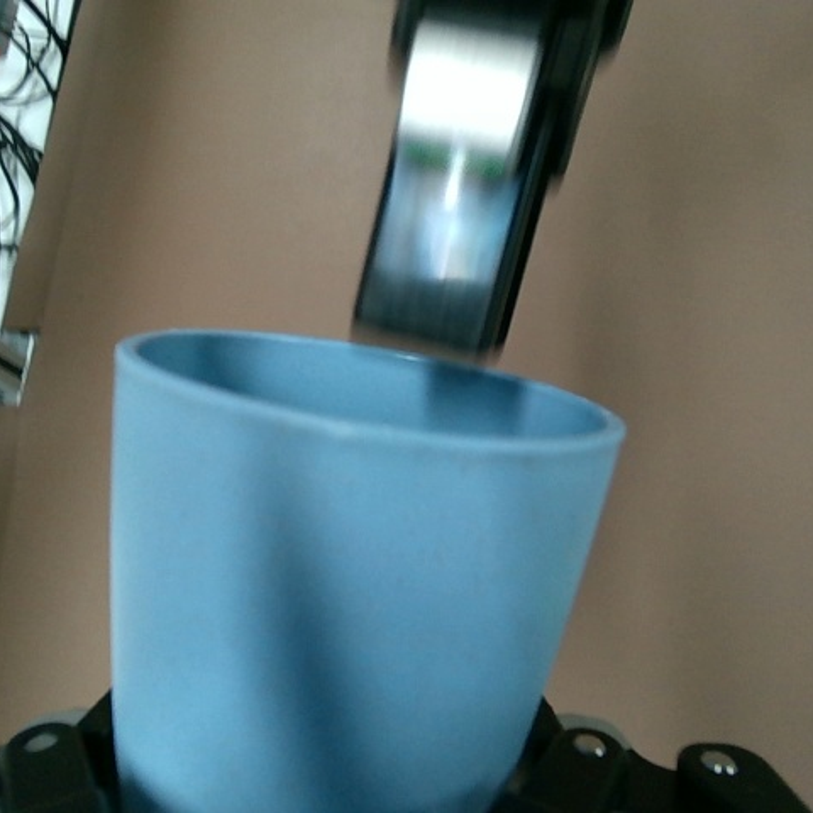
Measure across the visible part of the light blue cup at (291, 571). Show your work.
Actual span: about 7.0 cm
Opposite edges: (112, 571), (581, 571)
Apparent span = 581 - 112 = 469 px
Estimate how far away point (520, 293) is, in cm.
60.9
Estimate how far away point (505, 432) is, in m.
0.139
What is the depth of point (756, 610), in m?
0.514
